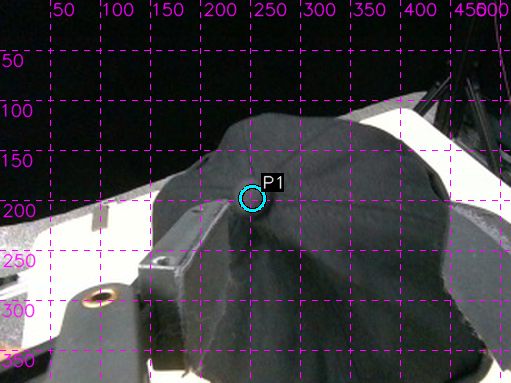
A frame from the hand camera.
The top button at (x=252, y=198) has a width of 1.5 cm.
